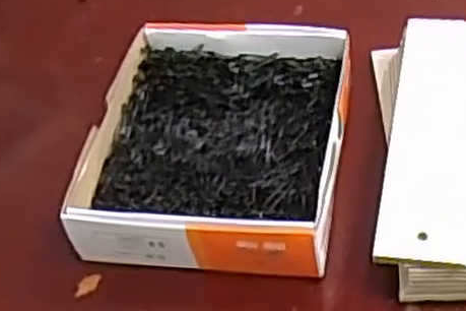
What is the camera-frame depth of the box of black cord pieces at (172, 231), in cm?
33.3
